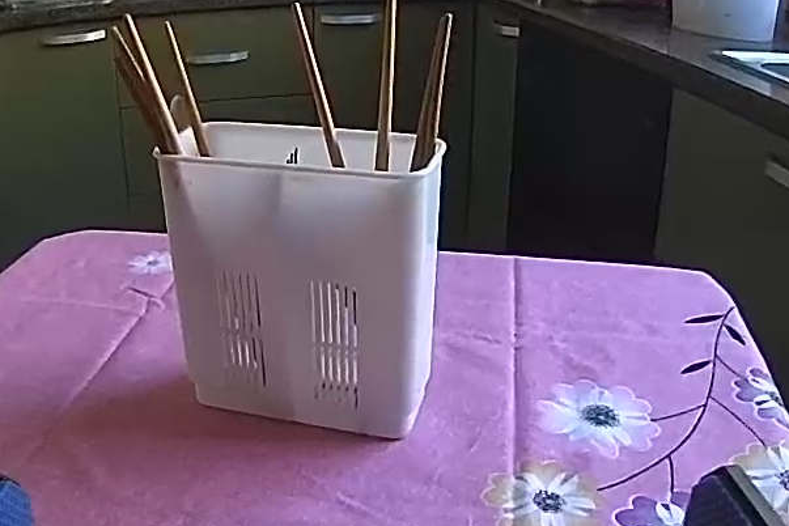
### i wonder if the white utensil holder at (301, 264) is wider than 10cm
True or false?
True

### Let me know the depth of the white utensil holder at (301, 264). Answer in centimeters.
40.2cm

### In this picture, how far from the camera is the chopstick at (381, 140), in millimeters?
419mm

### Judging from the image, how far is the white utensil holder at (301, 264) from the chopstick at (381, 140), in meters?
0.078m

